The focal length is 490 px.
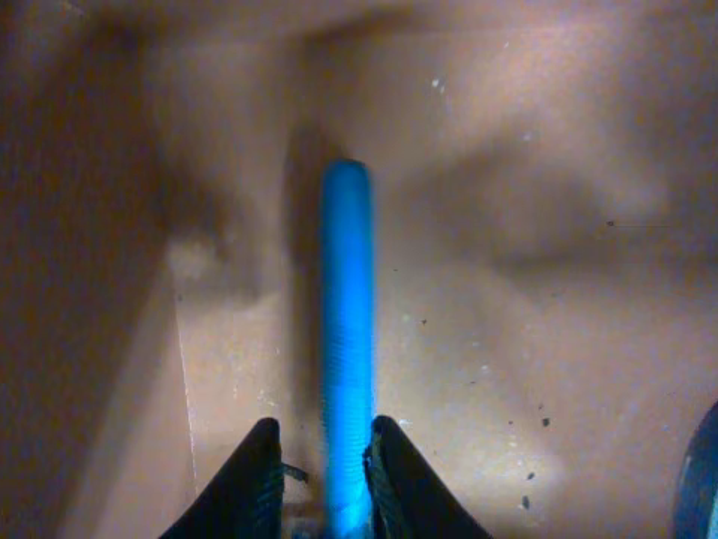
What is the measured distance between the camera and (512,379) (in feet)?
0.447

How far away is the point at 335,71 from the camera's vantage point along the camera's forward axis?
0.121 m

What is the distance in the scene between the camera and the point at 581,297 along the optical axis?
13.1cm

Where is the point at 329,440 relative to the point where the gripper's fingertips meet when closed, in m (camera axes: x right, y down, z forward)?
(-0.002, 0.011, 0.034)

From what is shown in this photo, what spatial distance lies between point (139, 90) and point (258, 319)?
0.219 feet

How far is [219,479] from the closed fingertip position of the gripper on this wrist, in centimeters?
3.1

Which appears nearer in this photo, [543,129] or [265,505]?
[265,505]

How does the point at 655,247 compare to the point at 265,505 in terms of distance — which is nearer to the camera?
the point at 265,505

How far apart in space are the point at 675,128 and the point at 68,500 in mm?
155

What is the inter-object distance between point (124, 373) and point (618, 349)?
125 millimetres

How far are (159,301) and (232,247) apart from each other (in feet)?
0.078

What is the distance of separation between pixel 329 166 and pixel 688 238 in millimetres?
93

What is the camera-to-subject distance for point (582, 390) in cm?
13.6

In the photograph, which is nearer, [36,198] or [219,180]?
[36,198]

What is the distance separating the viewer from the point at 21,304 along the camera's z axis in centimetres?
7.3

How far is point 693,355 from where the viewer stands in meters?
0.134

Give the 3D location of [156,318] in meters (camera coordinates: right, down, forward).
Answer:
(-0.052, 0.013, 0.122)

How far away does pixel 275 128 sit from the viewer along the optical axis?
0.407 feet

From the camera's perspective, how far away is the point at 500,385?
13.7cm

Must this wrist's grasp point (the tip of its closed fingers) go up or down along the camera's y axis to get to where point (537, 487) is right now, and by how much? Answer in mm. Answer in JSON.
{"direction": "down", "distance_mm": 29}

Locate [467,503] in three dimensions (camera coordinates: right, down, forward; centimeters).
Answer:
(3.2, 6.9, 14.4)

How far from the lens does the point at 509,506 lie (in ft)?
0.473

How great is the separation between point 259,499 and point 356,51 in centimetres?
10.2

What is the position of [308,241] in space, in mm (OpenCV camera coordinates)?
(-14, -7, 130)

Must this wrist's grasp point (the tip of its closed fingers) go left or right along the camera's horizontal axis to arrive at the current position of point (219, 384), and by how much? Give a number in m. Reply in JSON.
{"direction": "left", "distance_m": 0.034}
